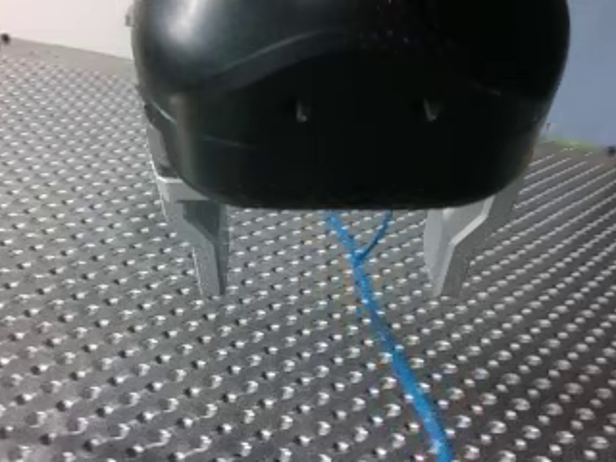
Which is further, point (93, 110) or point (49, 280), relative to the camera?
point (93, 110)

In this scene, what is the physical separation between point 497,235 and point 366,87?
1.523 ft

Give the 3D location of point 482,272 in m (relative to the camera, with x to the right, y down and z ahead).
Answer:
(0.135, 0.032, 0.462)

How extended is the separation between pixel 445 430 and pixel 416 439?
2.0 centimetres

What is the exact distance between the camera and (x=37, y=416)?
28.0cm

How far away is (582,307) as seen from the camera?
1.474 ft

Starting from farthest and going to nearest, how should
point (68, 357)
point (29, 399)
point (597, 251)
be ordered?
1. point (597, 251)
2. point (68, 357)
3. point (29, 399)

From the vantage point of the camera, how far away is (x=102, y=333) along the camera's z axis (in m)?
0.331

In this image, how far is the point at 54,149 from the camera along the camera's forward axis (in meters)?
0.493

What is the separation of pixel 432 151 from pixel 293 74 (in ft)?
0.080

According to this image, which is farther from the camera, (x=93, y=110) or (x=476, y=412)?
(x=93, y=110)

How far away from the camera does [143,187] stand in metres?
0.470

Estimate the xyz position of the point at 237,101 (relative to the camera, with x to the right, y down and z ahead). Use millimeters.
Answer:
(-10, -18, 80)

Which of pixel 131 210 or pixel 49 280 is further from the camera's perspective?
pixel 131 210

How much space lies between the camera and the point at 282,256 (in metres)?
0.427

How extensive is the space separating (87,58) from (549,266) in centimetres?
54.3

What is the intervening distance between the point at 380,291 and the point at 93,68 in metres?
0.443

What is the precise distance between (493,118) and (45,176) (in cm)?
44.0

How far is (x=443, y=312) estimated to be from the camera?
41.0 cm

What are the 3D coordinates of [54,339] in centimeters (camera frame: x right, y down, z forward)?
(-14.2, 6.1, 32.2)

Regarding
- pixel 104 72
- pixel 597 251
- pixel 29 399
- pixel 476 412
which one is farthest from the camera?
pixel 104 72

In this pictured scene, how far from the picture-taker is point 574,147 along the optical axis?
0.735m

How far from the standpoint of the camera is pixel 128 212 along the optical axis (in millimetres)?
436
